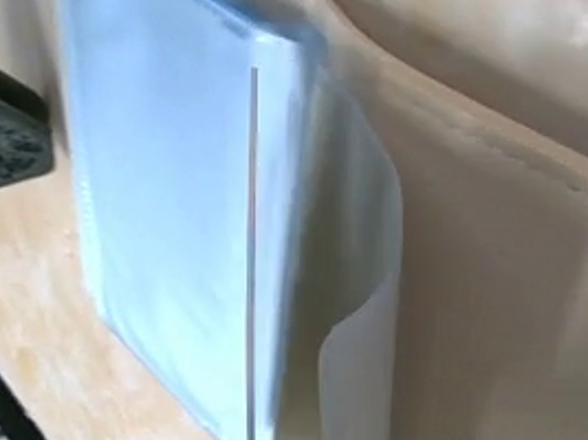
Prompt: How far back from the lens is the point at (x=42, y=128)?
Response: 22.5 cm

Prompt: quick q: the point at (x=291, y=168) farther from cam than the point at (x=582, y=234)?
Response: yes

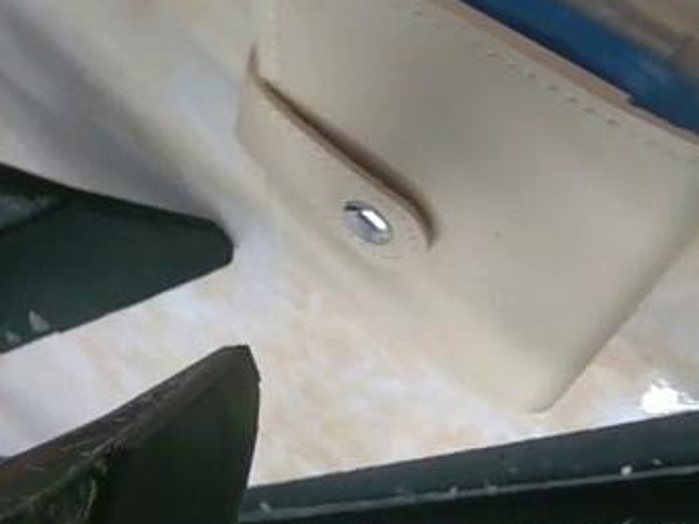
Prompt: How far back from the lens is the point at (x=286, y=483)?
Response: 41.1 cm

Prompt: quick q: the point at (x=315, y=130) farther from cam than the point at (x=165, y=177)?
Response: no

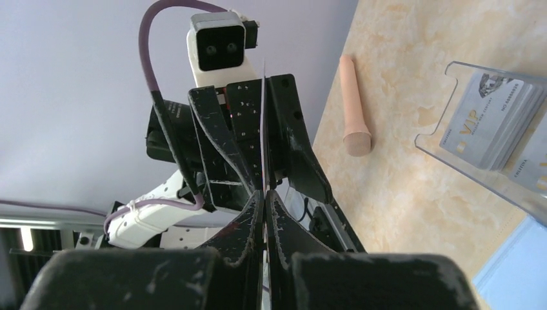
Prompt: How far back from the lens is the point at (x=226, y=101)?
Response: 24.1 cm

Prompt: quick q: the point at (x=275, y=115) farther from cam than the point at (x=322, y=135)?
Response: no

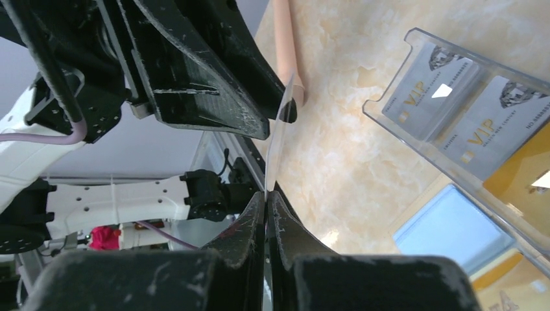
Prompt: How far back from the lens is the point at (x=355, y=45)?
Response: 39.9 cm

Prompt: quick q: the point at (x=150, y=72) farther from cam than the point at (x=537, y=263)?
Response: no

